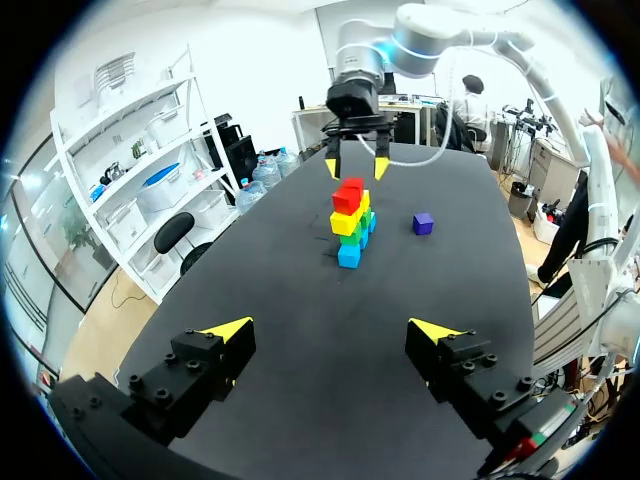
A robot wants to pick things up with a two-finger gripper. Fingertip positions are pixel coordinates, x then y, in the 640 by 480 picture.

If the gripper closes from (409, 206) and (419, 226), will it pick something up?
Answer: No

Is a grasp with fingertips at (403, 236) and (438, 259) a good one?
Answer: No

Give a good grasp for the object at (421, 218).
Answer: [[409, 229], [433, 225]]

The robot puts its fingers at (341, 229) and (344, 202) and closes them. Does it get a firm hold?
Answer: No

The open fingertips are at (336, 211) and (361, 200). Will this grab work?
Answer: No

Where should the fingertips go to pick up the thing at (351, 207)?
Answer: [[325, 216], [371, 195]]

